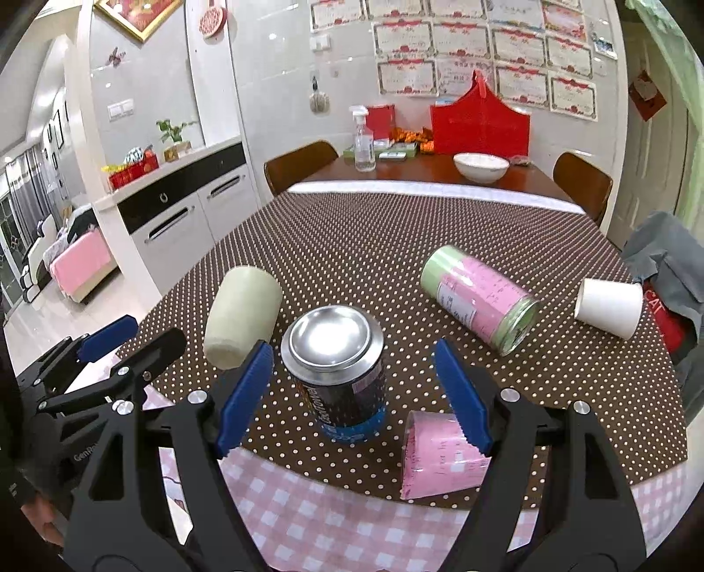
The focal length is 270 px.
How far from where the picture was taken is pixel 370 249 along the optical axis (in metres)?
0.454

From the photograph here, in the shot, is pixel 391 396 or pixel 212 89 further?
pixel 212 89

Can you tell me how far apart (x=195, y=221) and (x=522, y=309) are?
55.37 inches

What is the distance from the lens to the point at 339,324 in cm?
16.6

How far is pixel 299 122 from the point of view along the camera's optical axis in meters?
1.300

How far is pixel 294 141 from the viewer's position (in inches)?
54.23

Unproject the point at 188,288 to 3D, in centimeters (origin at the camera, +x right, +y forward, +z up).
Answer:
(-29.5, 41.9, -3.1)

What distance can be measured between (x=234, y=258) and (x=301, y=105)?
1.142 m

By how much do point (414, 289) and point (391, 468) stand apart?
9.23 inches

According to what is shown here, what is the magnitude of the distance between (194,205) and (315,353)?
1348mm

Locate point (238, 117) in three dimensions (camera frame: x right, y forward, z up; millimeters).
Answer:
(-695, 1345, 932)

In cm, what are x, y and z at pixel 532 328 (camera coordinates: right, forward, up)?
(21.9, 27.6, -7.0)

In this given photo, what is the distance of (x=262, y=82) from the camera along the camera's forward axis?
1.193m

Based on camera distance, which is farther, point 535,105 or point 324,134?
point 324,134

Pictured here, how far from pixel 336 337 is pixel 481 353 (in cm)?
18.8

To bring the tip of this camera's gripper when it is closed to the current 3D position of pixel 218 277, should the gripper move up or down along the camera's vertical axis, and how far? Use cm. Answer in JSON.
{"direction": "up", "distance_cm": 2.5}

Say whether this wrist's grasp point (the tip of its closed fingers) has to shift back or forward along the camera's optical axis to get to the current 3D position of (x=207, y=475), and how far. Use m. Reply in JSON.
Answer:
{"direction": "back", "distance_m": 0.086}

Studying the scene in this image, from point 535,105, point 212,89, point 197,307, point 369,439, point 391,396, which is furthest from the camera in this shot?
point 212,89

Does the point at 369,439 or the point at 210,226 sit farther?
the point at 210,226

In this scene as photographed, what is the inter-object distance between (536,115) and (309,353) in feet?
4.591

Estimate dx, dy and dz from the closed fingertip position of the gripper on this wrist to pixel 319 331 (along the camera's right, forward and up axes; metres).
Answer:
(-0.022, 0.034, 0.000)

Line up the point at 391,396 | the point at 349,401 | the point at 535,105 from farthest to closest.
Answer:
the point at 535,105
the point at 391,396
the point at 349,401

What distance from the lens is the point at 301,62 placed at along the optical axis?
108.4cm

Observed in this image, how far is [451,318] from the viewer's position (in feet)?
1.020

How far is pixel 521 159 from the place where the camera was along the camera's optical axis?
86.3 cm

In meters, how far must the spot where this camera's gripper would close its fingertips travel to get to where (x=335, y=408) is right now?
0.061

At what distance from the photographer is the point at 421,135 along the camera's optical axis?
3.570ft
